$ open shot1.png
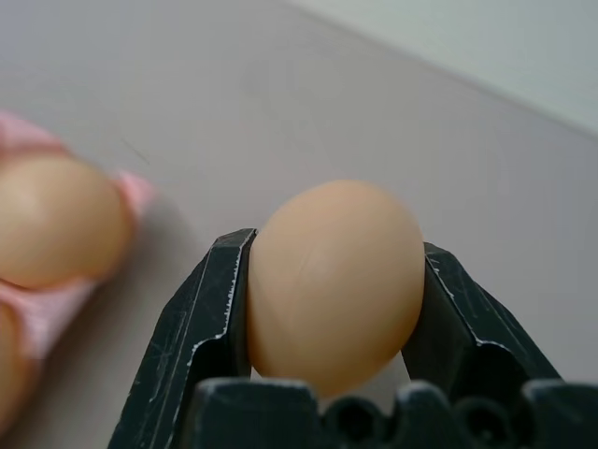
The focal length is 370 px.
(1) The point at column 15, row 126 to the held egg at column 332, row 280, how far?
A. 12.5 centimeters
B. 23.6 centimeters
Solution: A.
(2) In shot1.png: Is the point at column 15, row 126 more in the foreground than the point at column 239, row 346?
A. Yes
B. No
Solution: B.
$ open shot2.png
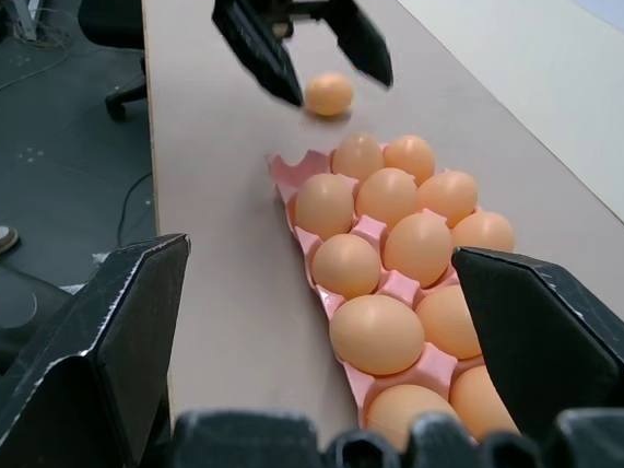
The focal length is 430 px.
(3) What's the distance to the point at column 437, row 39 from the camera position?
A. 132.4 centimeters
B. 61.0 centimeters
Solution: B.
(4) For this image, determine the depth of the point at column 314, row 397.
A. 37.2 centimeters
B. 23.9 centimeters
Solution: B.
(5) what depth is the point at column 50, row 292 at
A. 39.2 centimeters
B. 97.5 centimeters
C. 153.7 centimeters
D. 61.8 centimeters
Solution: A.
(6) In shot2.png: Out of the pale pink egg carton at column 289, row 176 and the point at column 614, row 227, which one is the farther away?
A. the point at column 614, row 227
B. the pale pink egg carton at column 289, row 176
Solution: A.
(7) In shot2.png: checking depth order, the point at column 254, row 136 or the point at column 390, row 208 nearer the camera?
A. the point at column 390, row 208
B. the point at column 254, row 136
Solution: A.
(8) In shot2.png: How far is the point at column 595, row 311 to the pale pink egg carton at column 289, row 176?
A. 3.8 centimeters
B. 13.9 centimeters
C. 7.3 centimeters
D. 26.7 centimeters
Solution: D.
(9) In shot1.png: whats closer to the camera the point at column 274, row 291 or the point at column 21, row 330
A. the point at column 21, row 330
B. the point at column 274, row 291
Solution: B.
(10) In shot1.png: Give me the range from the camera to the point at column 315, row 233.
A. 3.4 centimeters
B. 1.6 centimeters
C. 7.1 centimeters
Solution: C.
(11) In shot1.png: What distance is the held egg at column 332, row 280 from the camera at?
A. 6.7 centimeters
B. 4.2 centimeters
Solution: A.
